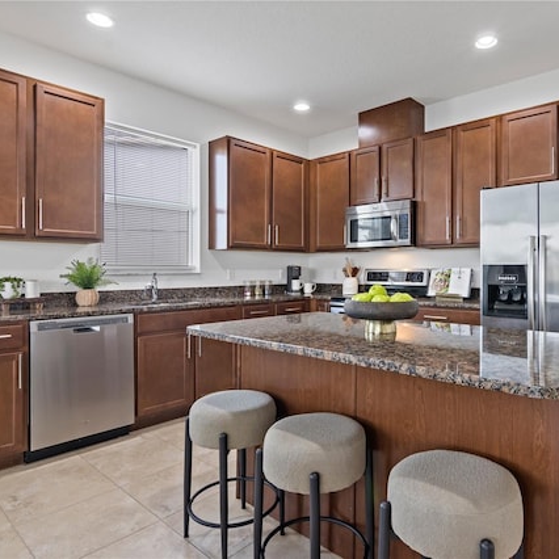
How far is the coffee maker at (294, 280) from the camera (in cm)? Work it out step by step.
Edge pixels: (293, 265), (293, 293)
Real size: about 32.5 cm
Size in pixels = 293 - 265 = 28 px
Focal length: about 430 px
Distance from the camera = focal length * real size / size in pixels = 430 * 32.5 / 28 = 499.1 cm
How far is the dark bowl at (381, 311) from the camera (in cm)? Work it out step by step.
Edge pixels: (344, 309), (418, 310)
Real size: about 29.8 cm
Size in pixels = sqrt((418 - 344)^2 + (310 - 309)^2) = 74 px
Distance from the camera = focal length * real size / size in pixels = 430 * 29.8 / 74 = 173.2 cm
